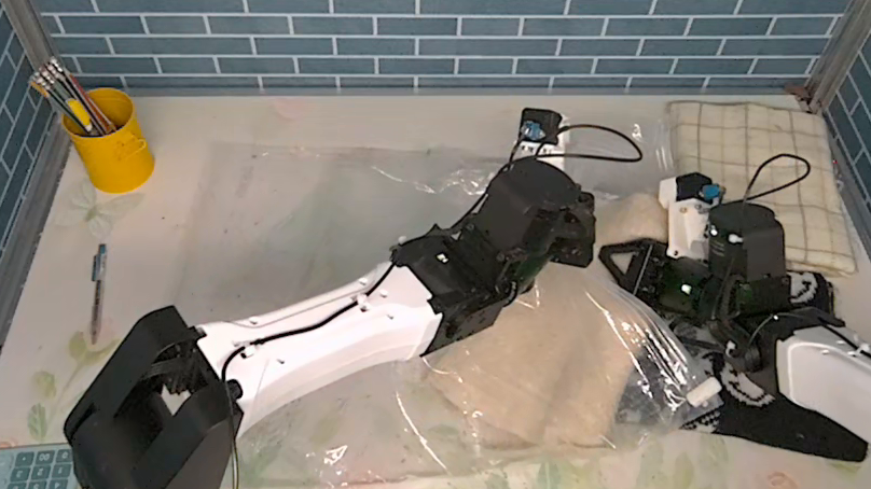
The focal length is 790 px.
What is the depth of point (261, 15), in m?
1.167
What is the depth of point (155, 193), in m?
1.110
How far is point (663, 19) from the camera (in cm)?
115.5
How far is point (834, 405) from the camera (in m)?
0.592
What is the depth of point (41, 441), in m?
0.886
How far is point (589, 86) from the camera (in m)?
1.274
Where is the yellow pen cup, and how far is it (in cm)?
(119, 158), 105.4 cm
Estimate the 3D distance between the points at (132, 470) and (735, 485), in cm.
66.7
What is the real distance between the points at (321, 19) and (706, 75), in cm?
61.4
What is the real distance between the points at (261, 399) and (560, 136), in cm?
37.0
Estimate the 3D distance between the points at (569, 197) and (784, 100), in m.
0.783
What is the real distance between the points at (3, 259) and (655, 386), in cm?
86.8
